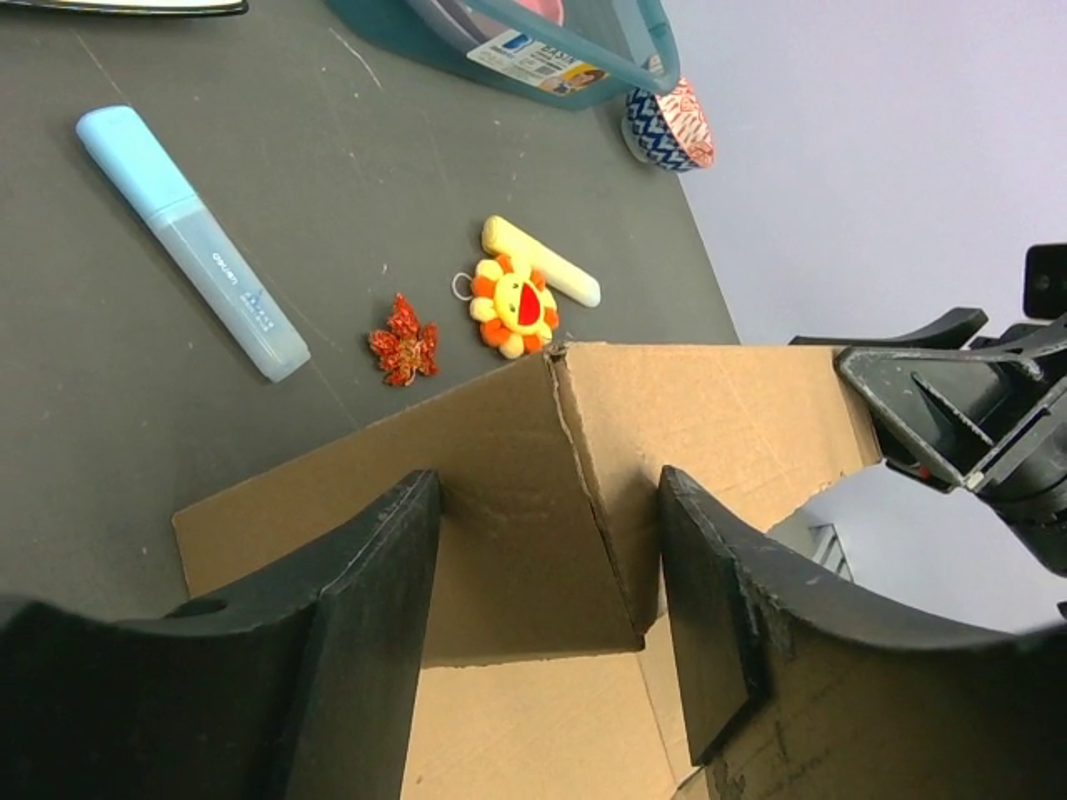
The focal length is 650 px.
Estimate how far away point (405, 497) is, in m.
0.12
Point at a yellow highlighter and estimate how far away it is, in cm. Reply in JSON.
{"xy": [542, 262], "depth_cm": 43.7}
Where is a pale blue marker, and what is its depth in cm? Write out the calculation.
Pixel: (192, 242)
Opposite edges: (171, 257), (218, 222)
Size in the image = sqrt((218 - 171)^2 + (257 - 222)^2) = 59 px
Physical size: about 2.3 cm
Depth = focal length * physical size / size in the image = 650 * 2.3 / 59 = 25.3 cm
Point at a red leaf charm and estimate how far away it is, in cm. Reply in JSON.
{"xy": [402, 339], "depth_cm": 33.2}
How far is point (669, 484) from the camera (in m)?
0.13
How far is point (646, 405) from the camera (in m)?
0.15
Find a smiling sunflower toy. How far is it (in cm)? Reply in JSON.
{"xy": [514, 305], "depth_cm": 39.4}
